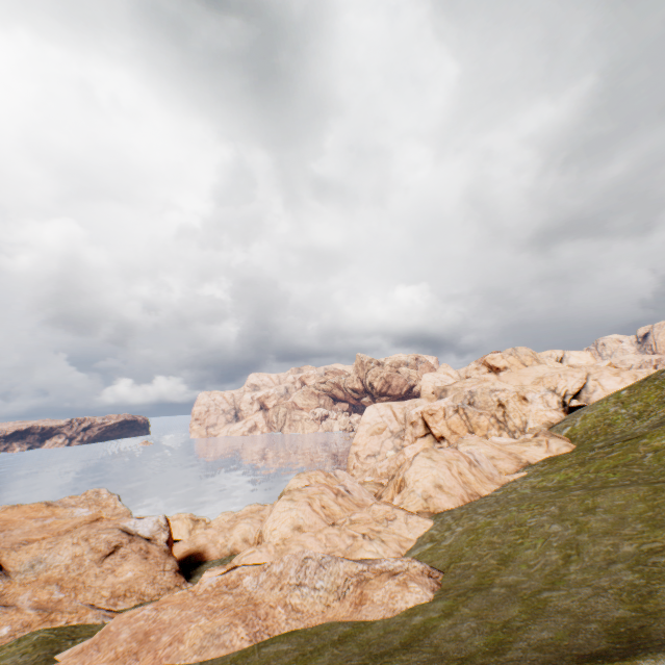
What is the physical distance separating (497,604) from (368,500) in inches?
1103

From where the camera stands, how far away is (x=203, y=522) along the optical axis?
54.4m

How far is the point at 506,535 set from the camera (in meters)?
20.6

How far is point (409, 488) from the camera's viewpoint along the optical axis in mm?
34758

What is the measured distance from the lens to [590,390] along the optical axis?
71108 mm

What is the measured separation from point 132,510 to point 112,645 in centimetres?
7098

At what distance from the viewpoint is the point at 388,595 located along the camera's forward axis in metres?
15.5

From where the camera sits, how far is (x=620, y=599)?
34.4 ft

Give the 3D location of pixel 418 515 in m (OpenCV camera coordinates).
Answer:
(7.59, 16.16, 29.04)

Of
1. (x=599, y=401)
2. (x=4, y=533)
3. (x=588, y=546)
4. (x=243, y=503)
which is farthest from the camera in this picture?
(x=243, y=503)

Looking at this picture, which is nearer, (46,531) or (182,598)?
(182,598)

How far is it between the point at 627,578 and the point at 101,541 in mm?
36417

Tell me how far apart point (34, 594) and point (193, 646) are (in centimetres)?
1725

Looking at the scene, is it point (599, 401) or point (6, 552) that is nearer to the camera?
point (6, 552)

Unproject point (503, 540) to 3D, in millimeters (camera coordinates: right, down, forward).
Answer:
(10362, 12706, 20088)

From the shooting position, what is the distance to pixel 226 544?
38507 millimetres

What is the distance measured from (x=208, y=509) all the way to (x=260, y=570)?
6250cm

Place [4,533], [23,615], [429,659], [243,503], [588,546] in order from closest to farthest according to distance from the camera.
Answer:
[429,659], [588,546], [23,615], [4,533], [243,503]

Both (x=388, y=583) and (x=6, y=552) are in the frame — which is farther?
(x=6, y=552)

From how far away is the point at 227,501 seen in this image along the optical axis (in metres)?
76.5

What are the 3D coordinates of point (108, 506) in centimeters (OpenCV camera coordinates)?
(-3815, 2992, 5676)

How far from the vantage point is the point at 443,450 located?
4073 centimetres

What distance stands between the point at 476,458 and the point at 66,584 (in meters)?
43.1
